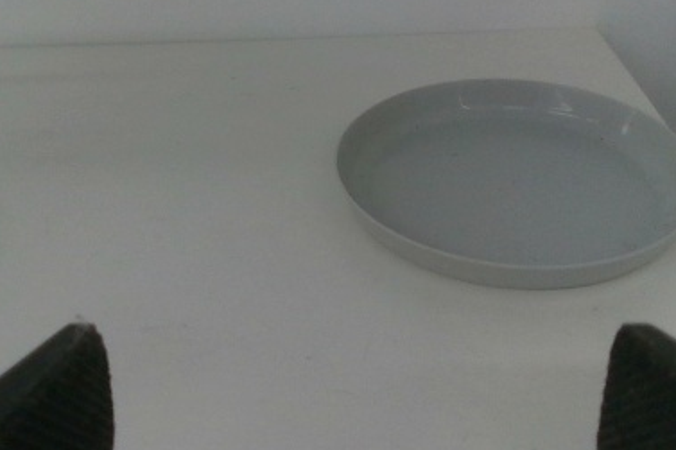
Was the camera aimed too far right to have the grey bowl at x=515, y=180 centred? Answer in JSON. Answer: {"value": "no"}
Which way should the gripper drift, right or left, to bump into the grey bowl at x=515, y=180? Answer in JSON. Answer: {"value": "right"}
